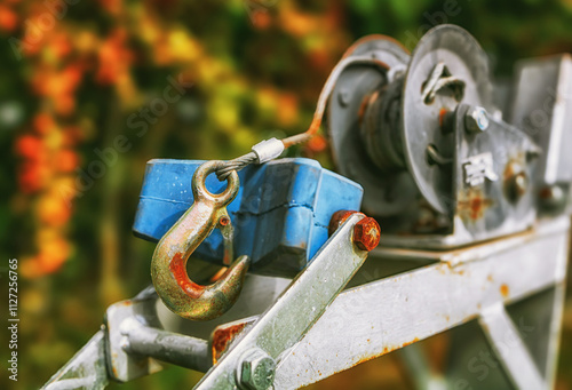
Distance, the metal plate at (428, 114) to the blue plastic cover at (256, 208)? Answer in a sentence. The metal plate at (428, 114) and the blue plastic cover at (256, 208) sit about 18.6 cm from each other.
Distance from camera to point (404, 188): does it exceed 43 cm? (yes/no) yes
Identify whichever of the bolt at (256, 371) and the metal plate at (428, 114) lies farther from the camera. Answer in a sentence. Between the bolt at (256, 371) and the metal plate at (428, 114), the one lying at greater depth is the metal plate.
Please estimate how far the bolt at (256, 371) lies from the hook latch at (187, 245). Answer in a sentence. From the bolt at (256, 371) to the hook latch at (187, 245) it is 8.8 cm.
Estimate, in the real 3D scene, the distance from point (404, 188) to point (283, 205). Tell me briefly. As the crow flies, point (404, 188) to point (283, 205) is 23.1 cm.
Estimate how far from the lens the blue plastic cover is. Answer in a sentence. Measured from the camera, the blue plastic cover is 57.1 cm away.
how far point (230, 225) from point (270, 244)
Answer in a sentence. The actual distance between point (230, 225) and point (270, 244) is close to 3.1 cm.
